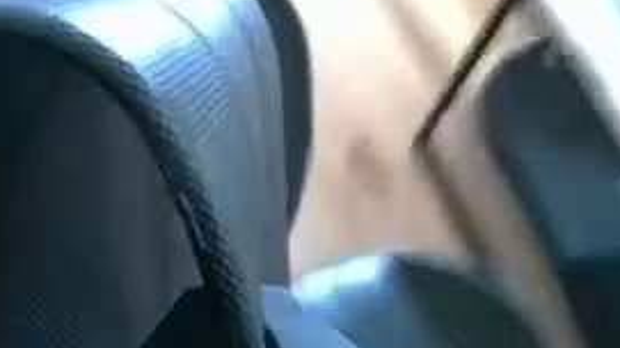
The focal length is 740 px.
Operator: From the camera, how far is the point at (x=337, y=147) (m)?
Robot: 0.444 metres.
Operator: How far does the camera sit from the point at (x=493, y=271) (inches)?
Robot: 16.7 inches.
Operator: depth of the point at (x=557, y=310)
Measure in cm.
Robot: 41.4 centimetres.
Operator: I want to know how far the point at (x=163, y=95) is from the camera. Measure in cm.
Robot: 8.4 centimetres.
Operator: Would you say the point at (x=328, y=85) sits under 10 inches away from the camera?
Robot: Nope.
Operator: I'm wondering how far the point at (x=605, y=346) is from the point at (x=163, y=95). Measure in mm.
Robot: 367 millimetres.
